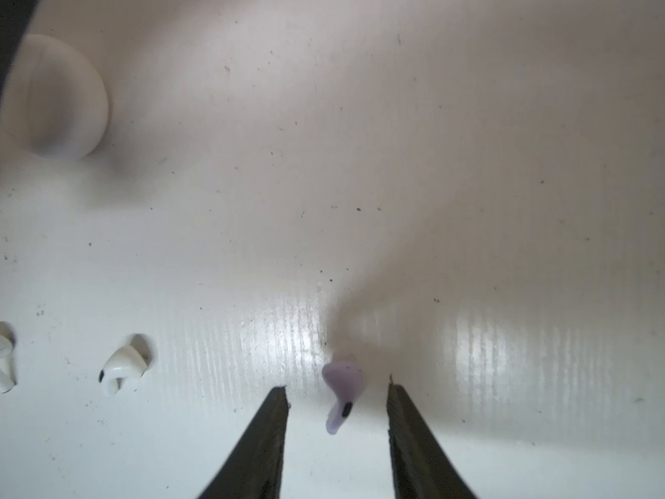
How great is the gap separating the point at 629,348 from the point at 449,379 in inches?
2.45

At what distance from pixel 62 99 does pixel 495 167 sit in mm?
174

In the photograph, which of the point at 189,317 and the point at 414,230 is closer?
the point at 414,230

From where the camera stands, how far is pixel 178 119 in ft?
0.401

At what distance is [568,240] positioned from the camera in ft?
0.323

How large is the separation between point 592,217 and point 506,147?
0.037 metres

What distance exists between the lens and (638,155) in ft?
0.299

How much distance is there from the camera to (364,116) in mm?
107

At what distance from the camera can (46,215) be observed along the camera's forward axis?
144 mm

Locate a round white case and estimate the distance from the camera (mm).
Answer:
[62,99], 115 mm

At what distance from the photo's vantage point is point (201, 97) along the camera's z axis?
0.390ft

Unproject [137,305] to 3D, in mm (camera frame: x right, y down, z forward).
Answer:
(-95, 26, 138)

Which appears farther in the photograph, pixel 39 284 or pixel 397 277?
pixel 39 284

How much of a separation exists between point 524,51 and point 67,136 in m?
0.182

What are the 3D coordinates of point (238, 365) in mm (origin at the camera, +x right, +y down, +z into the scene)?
(-43, 50, 132)

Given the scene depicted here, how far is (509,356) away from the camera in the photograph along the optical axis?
0.108 meters

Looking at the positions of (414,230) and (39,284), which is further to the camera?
(39,284)

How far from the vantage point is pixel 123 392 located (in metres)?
0.147
